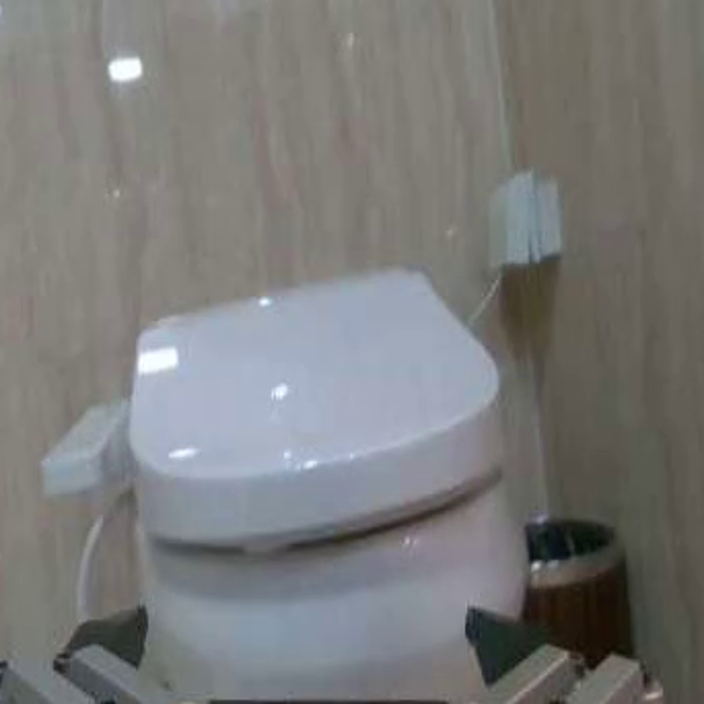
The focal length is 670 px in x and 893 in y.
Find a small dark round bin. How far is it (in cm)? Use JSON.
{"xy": [575, 579], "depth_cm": 92.5}
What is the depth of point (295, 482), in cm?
47.4
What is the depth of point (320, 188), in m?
1.210
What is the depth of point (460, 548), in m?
0.503
